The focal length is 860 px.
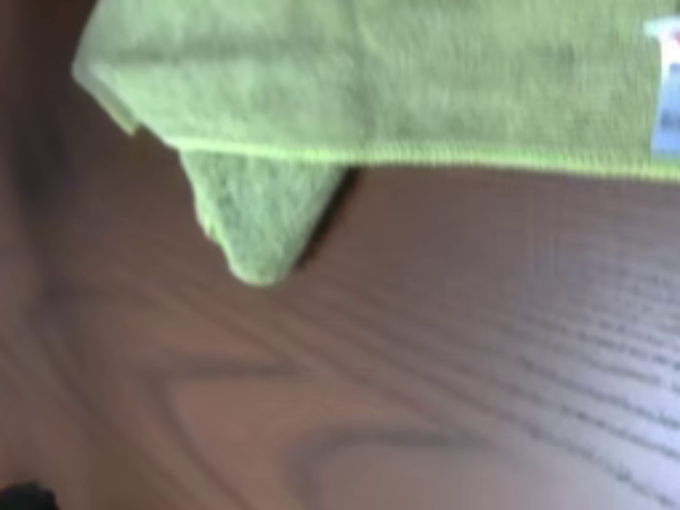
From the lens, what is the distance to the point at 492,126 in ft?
0.771

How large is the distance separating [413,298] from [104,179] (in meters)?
0.183

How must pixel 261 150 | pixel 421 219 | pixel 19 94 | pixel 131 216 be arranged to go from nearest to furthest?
1. pixel 421 219
2. pixel 261 150
3. pixel 131 216
4. pixel 19 94

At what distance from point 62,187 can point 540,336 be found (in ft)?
0.886

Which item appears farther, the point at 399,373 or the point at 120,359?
the point at 120,359

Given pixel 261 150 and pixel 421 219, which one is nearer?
pixel 421 219

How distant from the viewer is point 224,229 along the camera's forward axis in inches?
11.95

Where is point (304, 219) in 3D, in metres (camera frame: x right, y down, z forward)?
(-0.011, -0.012, 0.292)

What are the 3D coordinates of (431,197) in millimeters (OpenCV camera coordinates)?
(29, -17, 261)

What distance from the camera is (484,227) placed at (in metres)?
0.247

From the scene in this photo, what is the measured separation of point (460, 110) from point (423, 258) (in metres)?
0.049

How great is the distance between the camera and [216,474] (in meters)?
0.374

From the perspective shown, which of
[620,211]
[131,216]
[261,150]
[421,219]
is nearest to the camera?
[620,211]

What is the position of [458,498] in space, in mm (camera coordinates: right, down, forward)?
(38, 77, 273)

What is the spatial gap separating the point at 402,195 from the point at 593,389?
8.4 centimetres

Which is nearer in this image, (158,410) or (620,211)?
(620,211)

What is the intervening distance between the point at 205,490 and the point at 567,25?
0.848 feet

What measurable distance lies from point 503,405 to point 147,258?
189mm

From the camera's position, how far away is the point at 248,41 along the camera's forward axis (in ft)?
0.921

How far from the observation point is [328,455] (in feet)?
1.041

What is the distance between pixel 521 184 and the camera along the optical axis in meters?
0.235

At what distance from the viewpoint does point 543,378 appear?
0.790 ft

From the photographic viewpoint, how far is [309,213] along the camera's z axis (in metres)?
0.291
